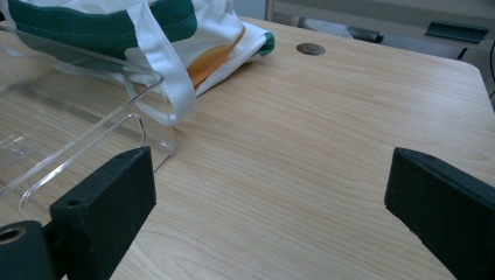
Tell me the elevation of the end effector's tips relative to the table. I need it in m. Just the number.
0.093
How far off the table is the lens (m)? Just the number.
0.174
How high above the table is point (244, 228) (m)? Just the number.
0.000
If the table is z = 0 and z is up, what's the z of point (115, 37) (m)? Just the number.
0.078
